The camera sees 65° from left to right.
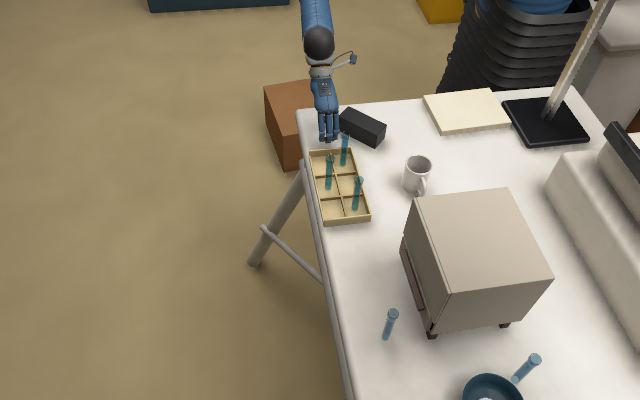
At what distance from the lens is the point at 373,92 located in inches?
108.17

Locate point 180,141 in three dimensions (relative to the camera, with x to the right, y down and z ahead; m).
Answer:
(-0.683, -0.287, 2.463)

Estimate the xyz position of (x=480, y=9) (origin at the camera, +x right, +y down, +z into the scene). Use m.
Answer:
(0.588, -0.697, 1.841)

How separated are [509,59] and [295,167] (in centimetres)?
103.2

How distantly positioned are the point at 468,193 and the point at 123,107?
82.76 inches

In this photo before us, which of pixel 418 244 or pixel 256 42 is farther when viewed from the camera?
pixel 256 42

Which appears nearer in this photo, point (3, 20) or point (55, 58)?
point (55, 58)

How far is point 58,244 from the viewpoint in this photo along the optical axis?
2072mm

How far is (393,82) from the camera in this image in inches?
110.52

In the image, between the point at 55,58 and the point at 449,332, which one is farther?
the point at 55,58

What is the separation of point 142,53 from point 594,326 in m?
2.655

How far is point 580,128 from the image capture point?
4.830 ft

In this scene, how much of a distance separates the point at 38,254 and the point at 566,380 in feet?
6.355

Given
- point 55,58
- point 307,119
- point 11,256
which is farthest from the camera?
point 55,58

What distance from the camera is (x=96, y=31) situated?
9.848ft

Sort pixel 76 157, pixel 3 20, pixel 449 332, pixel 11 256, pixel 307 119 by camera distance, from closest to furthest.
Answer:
1. pixel 449 332
2. pixel 307 119
3. pixel 11 256
4. pixel 76 157
5. pixel 3 20

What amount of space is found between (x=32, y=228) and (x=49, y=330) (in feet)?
1.643

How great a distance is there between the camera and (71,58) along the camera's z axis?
2833 millimetres

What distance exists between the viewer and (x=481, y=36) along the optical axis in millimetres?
1872

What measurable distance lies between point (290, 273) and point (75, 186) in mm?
1071

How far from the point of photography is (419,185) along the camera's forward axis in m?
1.287

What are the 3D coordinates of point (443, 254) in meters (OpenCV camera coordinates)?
(0.230, 0.101, 0.936)

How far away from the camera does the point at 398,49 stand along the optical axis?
3.002 metres
